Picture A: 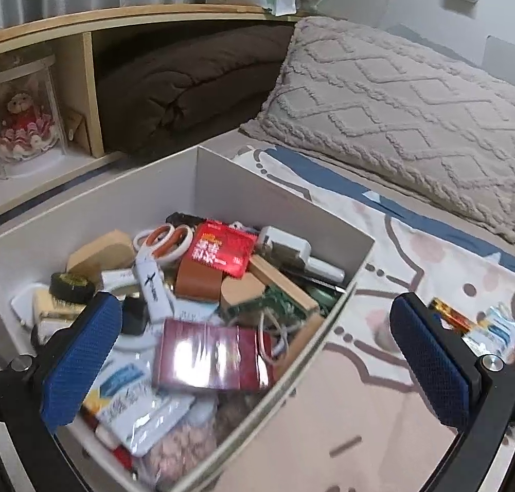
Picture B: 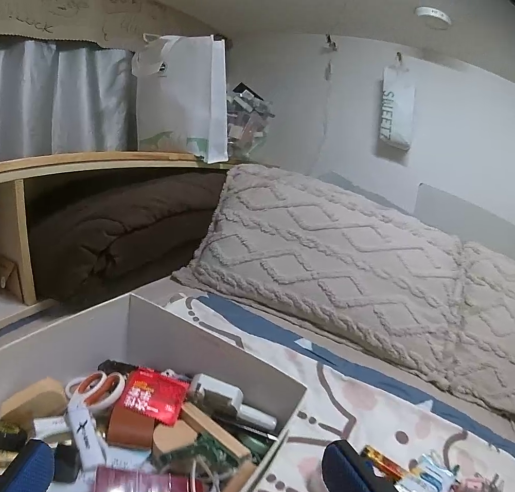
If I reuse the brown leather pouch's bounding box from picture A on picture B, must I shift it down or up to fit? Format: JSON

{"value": "down"}

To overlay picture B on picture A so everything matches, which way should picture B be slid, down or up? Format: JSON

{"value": "up"}

